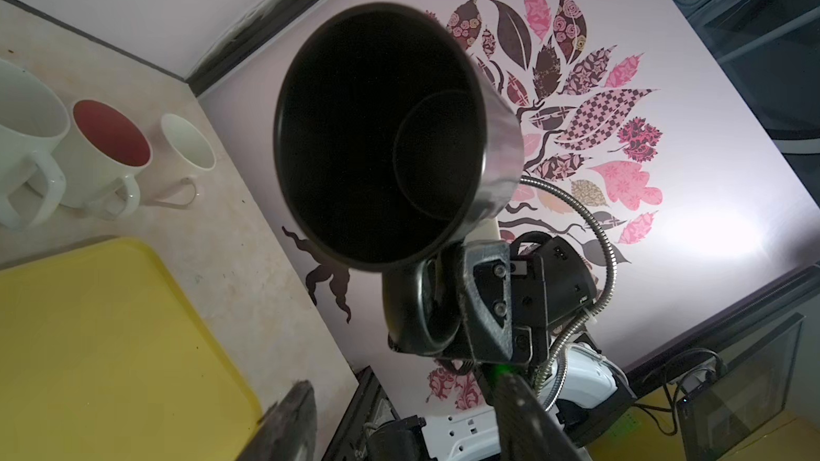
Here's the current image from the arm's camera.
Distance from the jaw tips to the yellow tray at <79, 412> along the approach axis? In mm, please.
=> 121
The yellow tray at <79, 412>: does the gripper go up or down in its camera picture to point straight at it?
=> down
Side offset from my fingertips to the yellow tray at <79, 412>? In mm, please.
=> left 265
